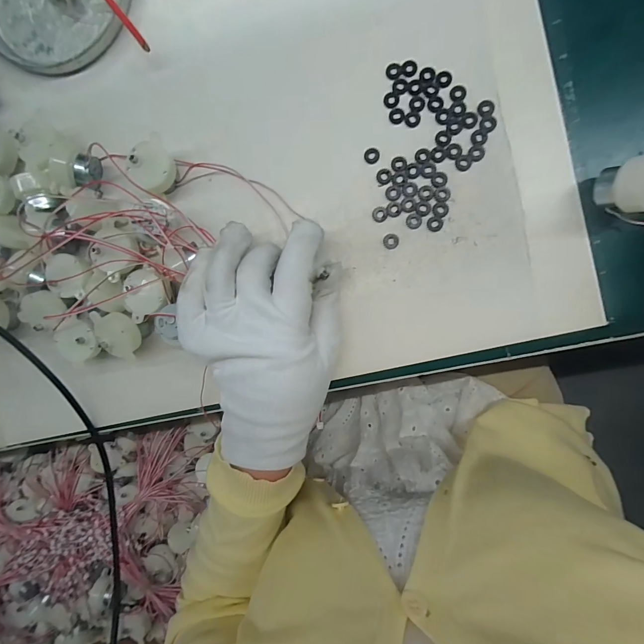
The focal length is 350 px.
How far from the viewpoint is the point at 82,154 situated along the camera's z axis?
0.241m

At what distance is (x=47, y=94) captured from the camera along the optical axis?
25.4 centimetres

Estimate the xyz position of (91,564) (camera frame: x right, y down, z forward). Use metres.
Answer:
(-0.255, 0.267, 0.356)

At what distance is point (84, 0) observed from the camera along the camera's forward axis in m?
0.256

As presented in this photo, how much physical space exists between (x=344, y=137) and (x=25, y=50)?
26.2cm

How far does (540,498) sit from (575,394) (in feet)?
3.440

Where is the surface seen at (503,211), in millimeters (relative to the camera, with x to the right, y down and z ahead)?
(121, -74, 250)

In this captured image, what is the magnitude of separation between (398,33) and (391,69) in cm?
2.4

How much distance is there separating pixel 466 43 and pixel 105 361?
1.144 feet

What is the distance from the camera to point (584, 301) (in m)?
0.251

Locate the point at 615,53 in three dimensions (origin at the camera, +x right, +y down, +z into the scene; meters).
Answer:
(0.186, -0.171, 0.246)

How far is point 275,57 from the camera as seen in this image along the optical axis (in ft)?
0.831

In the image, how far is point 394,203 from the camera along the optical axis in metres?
0.253

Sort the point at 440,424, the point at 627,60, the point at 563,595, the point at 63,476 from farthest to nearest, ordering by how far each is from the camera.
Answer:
the point at 63,476 → the point at 440,424 → the point at 627,60 → the point at 563,595

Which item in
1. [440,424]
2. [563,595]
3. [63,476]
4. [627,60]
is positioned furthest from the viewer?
[63,476]

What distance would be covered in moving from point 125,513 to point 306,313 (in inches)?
12.82

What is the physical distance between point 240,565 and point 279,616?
0.080 m

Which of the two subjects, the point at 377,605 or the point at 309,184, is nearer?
the point at 377,605

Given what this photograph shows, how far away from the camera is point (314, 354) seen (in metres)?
0.220

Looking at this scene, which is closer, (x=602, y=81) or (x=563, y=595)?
(x=563, y=595)

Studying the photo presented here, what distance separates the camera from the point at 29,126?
9.62 inches

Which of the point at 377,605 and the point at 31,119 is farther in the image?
the point at 31,119

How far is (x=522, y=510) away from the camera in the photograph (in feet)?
0.690
